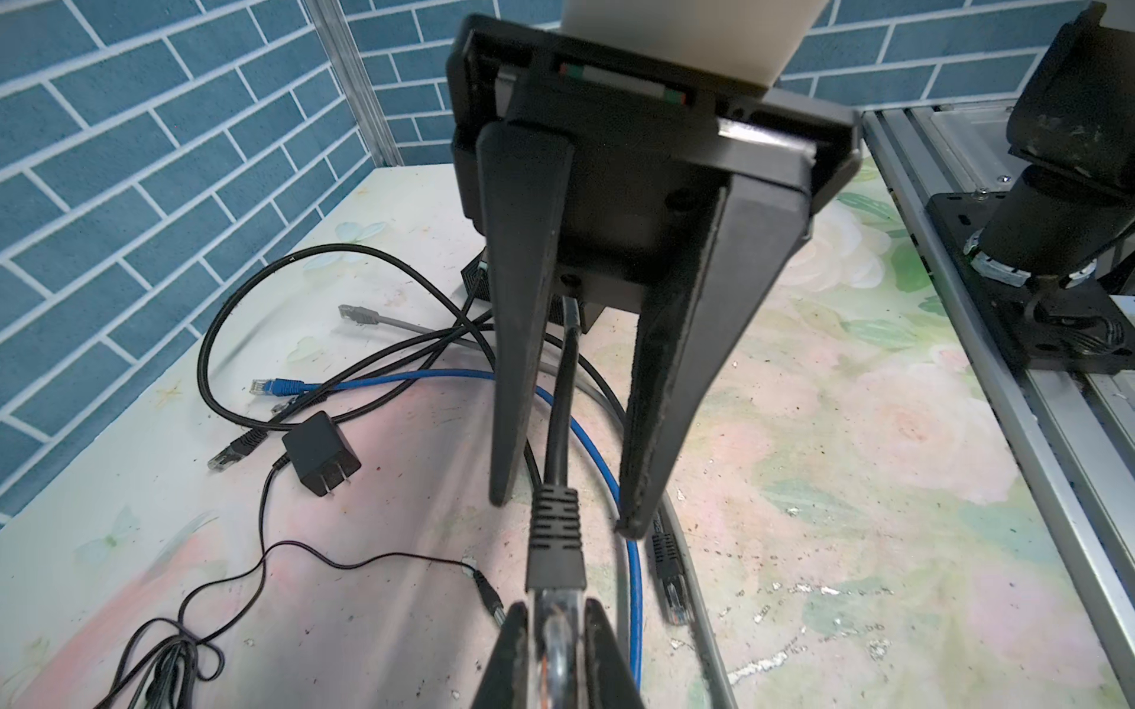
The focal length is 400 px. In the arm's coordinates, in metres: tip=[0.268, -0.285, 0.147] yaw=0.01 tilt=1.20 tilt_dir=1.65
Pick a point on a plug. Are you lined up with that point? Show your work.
Plug: at (555, 635)
Where the gripper would land if it went straight down: (548, 618)
Offset right in the picture: about 0.005 m
Offset up in the picture: about -0.007 m
Picture right, in the arm's axes = (cos(yaw), sin(yaw)) = (cos(0.01), sin(0.01)) = (1.000, 0.010)
Picture up, in the arm's axes = (-sin(yaw), cos(yaw)) = (-0.010, 1.000)
Move = offset right * picture right + offset up * picture up = 0.005 * (1.000, 0.010) + (-0.007) * (-0.010, 1.000) = (0.005, -0.007) m
Target = tip + move = (0.268, -0.285) + (0.005, -0.007) = (0.273, -0.292) m
Length of the move = sqrt(0.005^2 + (-0.007)^2) = 0.009 m
Lined up (within 0.02 m)? 0.009 < 0.02, so yes
